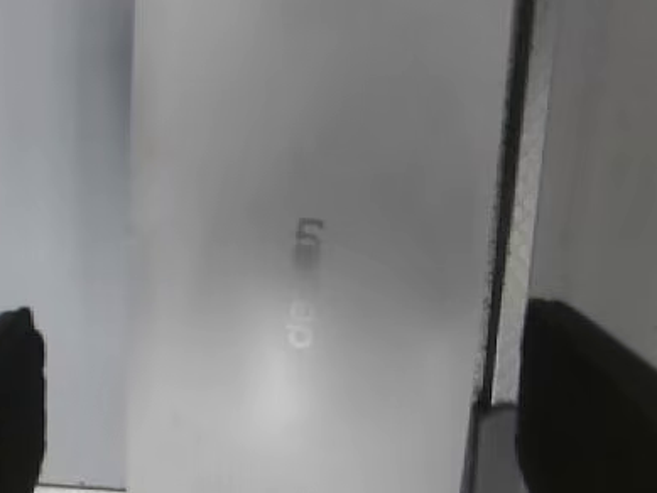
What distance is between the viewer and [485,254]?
15.4 cm

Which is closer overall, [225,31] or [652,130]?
[225,31]

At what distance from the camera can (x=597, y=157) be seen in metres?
0.18

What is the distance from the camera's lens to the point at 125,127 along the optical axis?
0.17m

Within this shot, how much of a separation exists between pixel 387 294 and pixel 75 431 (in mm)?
86

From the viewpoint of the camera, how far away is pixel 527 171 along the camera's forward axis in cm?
17.4

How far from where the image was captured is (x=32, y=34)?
168 millimetres

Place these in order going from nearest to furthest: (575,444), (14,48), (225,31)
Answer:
1. (575,444)
2. (225,31)
3. (14,48)

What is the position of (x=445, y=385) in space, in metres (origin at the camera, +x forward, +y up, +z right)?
(0.161, -0.026, 0.022)

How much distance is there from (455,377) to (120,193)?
0.261ft

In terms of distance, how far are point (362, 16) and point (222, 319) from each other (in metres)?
0.06

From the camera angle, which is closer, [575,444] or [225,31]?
[575,444]

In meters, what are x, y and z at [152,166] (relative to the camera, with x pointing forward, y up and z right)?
(0.151, 0.015, -0.032)

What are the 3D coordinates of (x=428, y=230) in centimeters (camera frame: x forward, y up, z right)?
(15.4, 0.3, 1.8)

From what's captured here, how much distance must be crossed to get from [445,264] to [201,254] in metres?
0.05

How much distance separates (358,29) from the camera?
0.15 meters

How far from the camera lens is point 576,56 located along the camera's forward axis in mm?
173

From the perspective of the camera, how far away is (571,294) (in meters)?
0.19

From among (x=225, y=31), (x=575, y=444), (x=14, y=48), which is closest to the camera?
(x=575, y=444)

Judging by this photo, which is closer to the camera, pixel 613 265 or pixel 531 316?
pixel 531 316

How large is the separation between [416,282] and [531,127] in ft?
0.14

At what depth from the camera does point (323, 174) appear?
0.498ft
